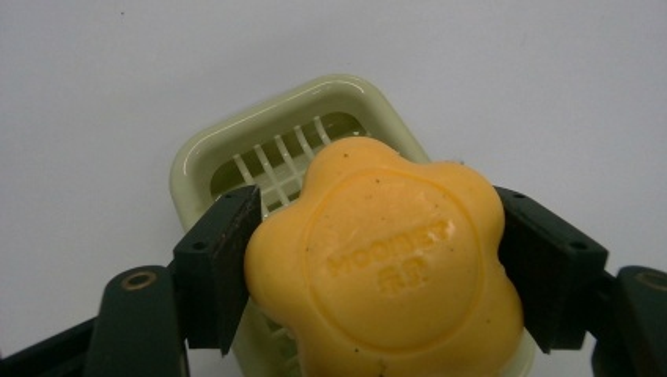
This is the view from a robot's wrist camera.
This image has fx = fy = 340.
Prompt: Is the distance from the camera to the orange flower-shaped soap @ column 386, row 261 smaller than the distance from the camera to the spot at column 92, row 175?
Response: yep

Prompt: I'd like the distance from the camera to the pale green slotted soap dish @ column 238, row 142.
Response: 13 centimetres

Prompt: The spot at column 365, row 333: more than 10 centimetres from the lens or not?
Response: nope

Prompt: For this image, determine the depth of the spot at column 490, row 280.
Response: 7 centimetres

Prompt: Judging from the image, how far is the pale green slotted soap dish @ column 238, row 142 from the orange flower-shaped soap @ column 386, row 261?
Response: 8 centimetres

